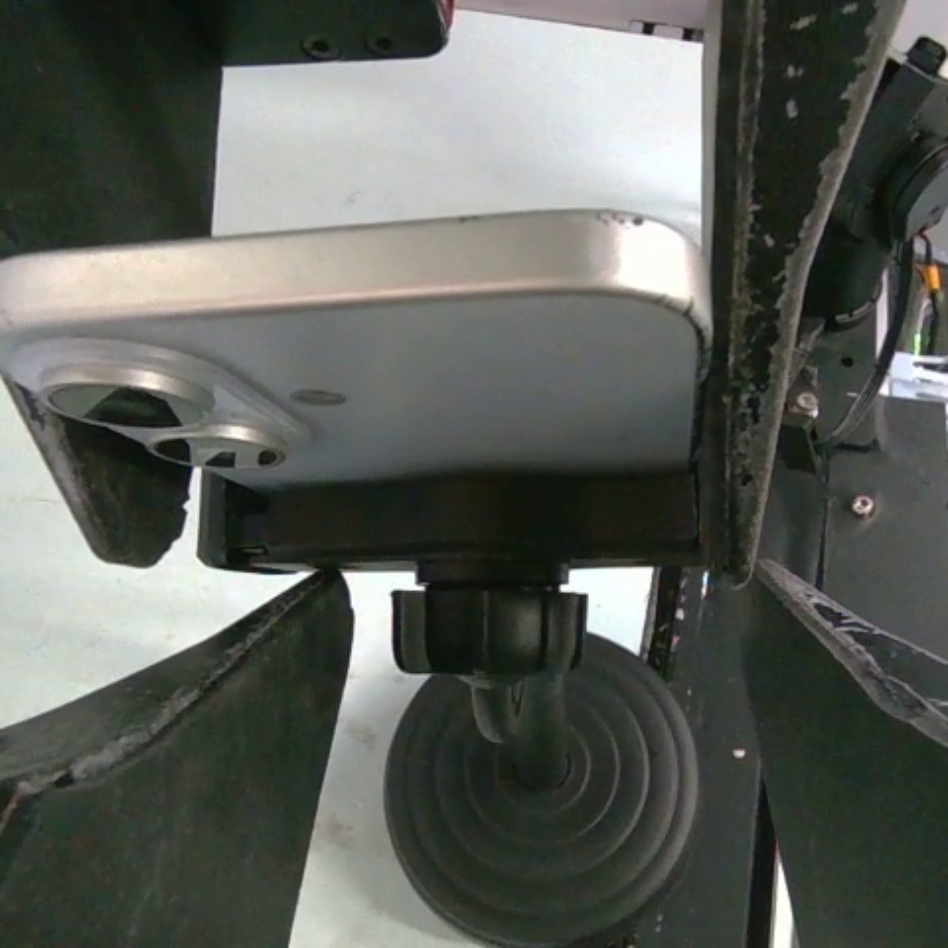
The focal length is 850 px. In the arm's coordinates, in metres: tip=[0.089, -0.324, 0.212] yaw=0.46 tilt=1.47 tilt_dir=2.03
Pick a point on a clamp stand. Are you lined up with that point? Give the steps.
Clamp stand: at (591, 850)
Spot straight below the gripper: (533, 576)
Error right in the picture ≈ 0.022 m
Error up in the picture ≈ -0.013 m
Picture right, in the arm's axes = (cos(yaw), sin(yaw)) = (cos(0.46), sin(0.46)) = (0.896, 0.444)
Picture up, in the arm's axes = (-sin(yaw), cos(yaw)) = (-0.444, 0.896)
Move = error right · picture right + error up · picture up = 0.022 · (0.896, 0.444) + (-0.013) · (-0.444, 0.896) = (0.025, -0.002) m
New position = tip + move = (0.089, -0.324) + (0.025, -0.002) = (0.114, -0.326) m
Distance to move = √(0.025² + (-0.002)²) = 0.025 m
Lined up (within 0.02 m)? 0.025 ≥ 0.02, so no
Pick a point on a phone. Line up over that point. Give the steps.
Phone: at (469, 344)
Spot straight below the gripper: (533, 576)
Error right in the picture ≈ -0.006 m
Error up in the picture ≈ -0.017 m (as if seen from straight overhead; perspective puts the point's pixel above the landing spot)
Picture right, in the arm's axes = (cos(yaw), sin(yaw)) = (cos(0.46), sin(0.46)) = (0.896, 0.444)
Picture up, in the arm's axes = (-sin(yaw), cos(yaw)) = (-0.444, 0.896)
Move = error right · picture right + error up · picture up = -0.006 · (0.896, 0.444) + (-0.017) · (-0.444, 0.896) = (0.002, -0.018) m
New position = tip + move = (0.089, -0.324) + (0.002, -0.018) = (0.091, -0.342) m
Distance to move = √(0.002² + (-0.018)²) = 0.018 m
Already lined up (within 0.02 m)? 0.018 < 0.02, so yes
